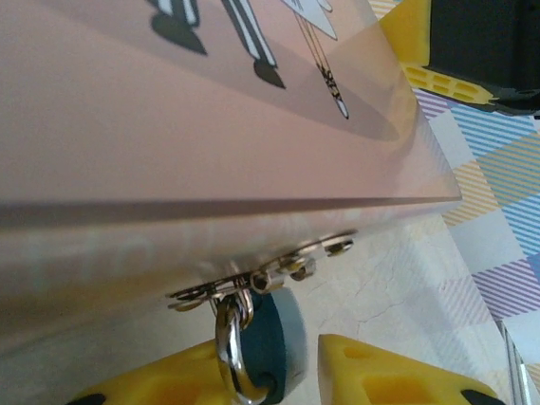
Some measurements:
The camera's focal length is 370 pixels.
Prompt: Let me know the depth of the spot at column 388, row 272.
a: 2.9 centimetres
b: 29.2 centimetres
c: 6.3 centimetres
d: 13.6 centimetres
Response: b

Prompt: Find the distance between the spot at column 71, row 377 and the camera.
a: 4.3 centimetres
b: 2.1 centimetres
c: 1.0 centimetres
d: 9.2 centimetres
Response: d

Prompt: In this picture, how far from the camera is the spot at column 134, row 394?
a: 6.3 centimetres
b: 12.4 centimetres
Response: a

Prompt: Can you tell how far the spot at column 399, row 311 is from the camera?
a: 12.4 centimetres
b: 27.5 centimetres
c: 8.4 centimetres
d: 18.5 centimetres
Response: b

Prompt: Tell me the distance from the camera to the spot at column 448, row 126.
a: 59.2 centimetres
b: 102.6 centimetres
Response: a

